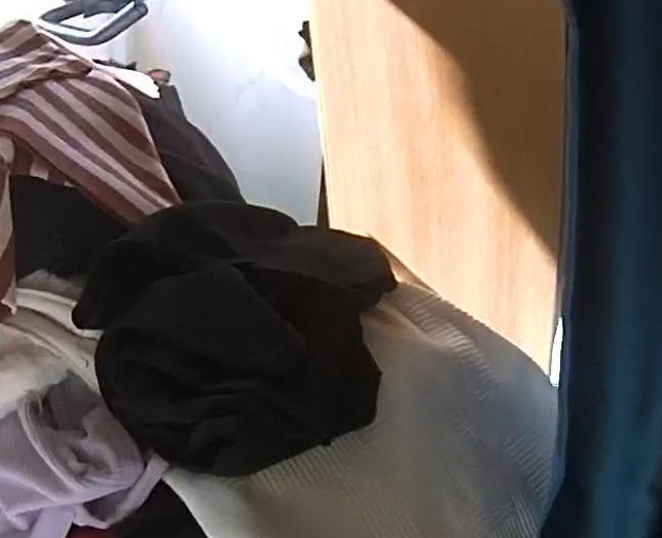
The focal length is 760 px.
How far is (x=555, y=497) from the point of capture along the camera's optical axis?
56.4 centimetres

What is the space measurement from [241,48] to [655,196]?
141.2 centimetres

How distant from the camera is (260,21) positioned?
1.667m

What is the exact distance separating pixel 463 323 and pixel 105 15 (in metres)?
1.063

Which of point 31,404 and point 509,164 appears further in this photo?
point 509,164

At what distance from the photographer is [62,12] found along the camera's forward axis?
1347 millimetres

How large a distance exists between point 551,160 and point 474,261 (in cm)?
16.2

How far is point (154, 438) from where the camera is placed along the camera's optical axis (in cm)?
55.7

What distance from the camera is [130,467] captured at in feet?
1.816

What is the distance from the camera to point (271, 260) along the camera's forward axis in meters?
0.687

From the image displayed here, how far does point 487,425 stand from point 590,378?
0.140m

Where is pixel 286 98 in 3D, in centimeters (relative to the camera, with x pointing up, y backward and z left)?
(39.2, -174.0, 10.0)

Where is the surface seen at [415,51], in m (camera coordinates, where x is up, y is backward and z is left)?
(0.222, -0.763, -0.086)

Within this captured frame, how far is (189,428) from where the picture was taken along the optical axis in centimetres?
53.2

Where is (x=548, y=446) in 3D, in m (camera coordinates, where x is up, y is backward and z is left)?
(-0.169, -0.716, -0.213)

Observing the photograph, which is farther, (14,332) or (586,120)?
(14,332)

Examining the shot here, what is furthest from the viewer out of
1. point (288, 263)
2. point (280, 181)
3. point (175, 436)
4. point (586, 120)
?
point (280, 181)

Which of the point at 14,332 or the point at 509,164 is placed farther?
the point at 509,164

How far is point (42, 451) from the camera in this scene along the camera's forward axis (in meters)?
0.560

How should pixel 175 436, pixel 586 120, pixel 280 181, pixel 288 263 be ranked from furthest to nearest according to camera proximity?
1. pixel 280 181
2. pixel 288 263
3. pixel 175 436
4. pixel 586 120

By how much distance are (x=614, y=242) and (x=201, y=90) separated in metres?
1.548

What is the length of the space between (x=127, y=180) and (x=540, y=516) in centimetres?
47.9

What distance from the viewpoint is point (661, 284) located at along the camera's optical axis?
0.523 m
